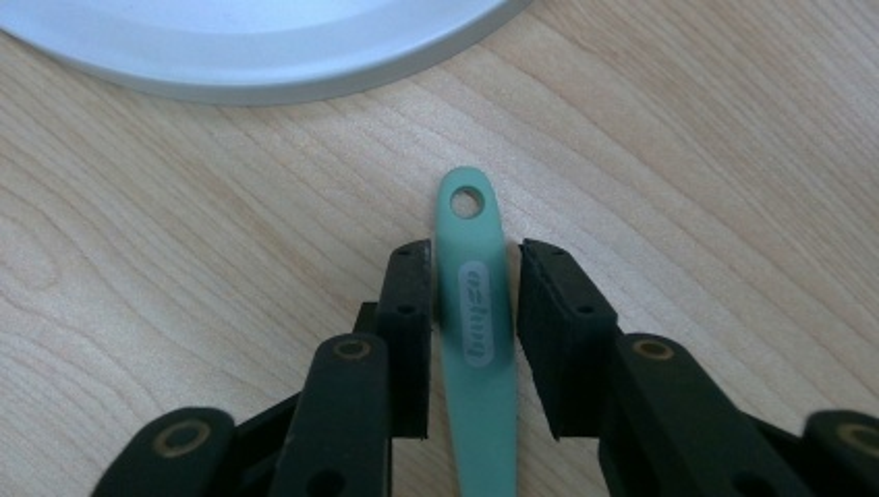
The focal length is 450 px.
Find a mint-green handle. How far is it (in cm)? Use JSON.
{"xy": [471, 251], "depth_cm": 9.3}
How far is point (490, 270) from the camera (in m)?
0.091
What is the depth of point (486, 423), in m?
0.108
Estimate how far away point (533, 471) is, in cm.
11.5
